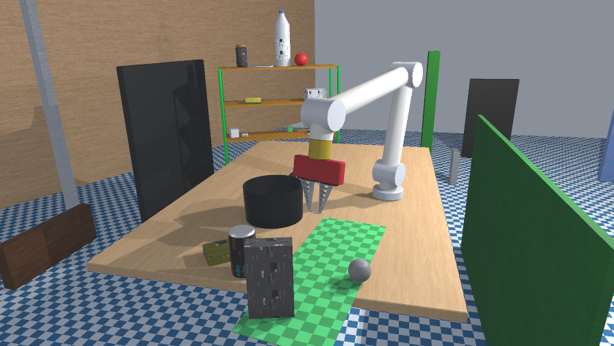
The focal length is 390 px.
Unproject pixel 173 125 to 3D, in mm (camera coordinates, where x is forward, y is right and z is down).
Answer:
(2286, -784, -280)

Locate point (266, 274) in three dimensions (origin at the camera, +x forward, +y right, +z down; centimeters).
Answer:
(79.7, -8.2, 20.9)

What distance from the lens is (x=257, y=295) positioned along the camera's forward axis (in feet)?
2.660

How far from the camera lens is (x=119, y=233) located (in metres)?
2.554

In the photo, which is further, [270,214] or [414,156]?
[414,156]

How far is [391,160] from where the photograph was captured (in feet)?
4.657

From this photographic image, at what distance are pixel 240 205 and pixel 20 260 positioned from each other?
4.567 feet

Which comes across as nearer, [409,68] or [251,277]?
[251,277]

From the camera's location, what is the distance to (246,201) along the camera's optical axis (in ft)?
4.113

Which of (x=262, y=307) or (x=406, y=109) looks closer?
(x=262, y=307)

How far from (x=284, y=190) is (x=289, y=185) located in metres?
0.033

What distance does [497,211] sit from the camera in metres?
1.534

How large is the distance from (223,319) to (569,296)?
53.22 inches

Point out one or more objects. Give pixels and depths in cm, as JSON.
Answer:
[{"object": "ball", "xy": [359, 270], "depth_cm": 92.3}, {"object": "box", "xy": [269, 277], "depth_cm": 79.9}, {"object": "can", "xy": [238, 248], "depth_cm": 94.2}, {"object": "pot", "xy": [273, 205], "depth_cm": 120.9}]

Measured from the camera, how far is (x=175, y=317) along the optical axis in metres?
1.762

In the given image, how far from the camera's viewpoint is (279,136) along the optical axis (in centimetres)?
237.8

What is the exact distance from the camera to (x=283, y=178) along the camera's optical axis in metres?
1.382

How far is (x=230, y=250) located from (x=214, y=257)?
0.093 m
